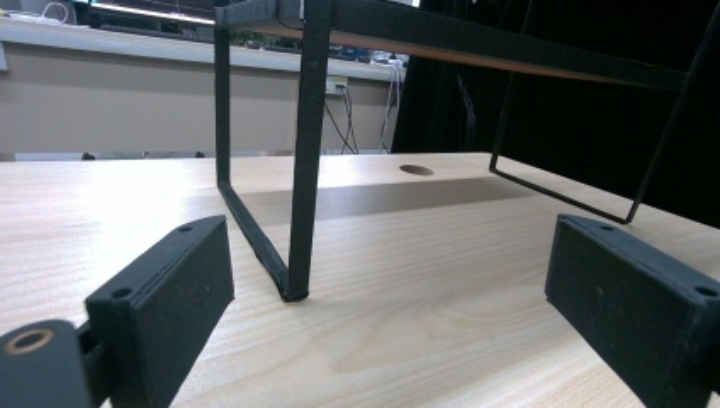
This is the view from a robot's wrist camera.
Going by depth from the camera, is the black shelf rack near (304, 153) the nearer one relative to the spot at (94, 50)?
yes

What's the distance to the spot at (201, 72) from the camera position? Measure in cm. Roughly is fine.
about 127 centimeters

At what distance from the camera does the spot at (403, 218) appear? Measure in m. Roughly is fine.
about 0.29 meters

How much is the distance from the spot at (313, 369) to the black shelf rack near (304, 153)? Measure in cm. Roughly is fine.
about 9 centimeters

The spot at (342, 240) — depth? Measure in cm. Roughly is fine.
about 25 centimeters

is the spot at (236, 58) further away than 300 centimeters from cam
no

